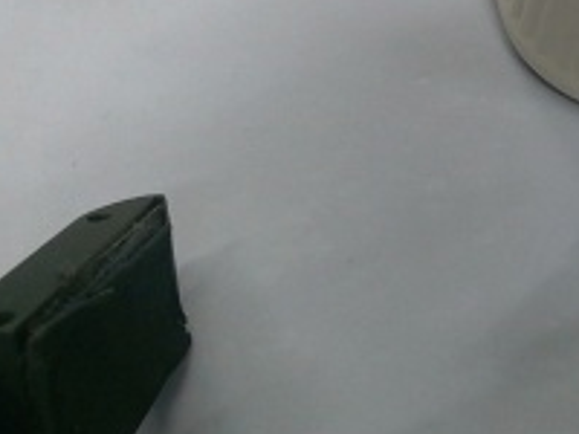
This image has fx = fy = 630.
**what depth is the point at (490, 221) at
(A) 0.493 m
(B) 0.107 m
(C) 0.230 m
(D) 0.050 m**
(B)

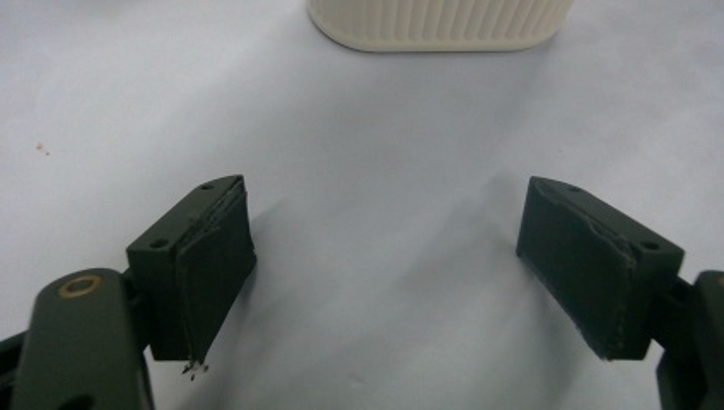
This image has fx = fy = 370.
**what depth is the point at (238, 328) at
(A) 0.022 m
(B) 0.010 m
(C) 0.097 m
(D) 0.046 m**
(C)

